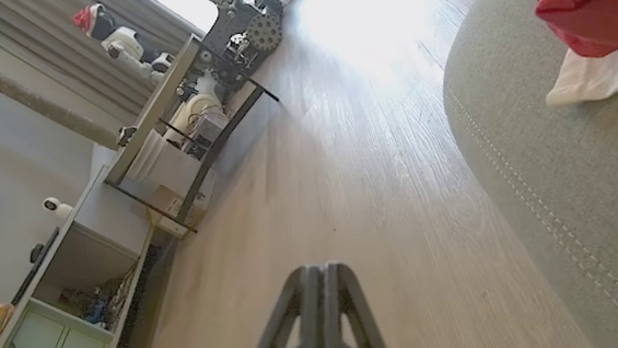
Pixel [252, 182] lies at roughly 2.13 m from the camera.
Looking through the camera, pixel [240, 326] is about 1.45 m away.
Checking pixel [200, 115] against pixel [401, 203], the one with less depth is pixel [401, 203].
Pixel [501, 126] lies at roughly 0.32 m from the camera.
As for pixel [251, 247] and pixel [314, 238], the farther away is pixel [251, 247].
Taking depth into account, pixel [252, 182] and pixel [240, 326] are 0.77 m apart.
